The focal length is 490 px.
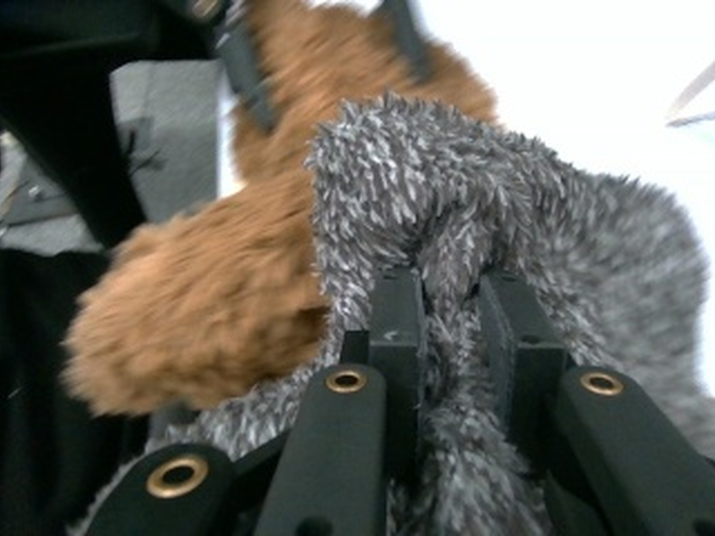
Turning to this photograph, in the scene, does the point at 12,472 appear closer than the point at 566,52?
Yes

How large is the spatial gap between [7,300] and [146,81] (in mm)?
1494

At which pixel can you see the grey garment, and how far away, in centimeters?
(461, 280), 10.3 centimeters

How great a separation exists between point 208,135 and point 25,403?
48.73 inches

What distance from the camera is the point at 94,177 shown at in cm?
49.1

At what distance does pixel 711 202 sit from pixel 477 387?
0.819 feet

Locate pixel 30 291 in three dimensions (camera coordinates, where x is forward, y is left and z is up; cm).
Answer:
(33.7, 21.5, -1.6)

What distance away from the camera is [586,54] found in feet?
1.114

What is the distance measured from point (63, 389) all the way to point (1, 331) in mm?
46

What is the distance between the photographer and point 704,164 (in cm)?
27.0

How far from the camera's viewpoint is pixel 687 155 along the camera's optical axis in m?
0.276

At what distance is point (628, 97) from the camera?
31.0 centimetres

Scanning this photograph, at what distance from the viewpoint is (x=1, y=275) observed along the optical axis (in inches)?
12.55

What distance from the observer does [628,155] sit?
28.3 cm

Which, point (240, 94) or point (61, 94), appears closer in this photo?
point (240, 94)

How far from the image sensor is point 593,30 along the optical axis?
353 millimetres

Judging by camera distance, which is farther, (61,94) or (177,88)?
(177,88)

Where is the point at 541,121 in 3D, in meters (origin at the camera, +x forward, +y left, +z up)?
(0.309, -0.121, 0.096)
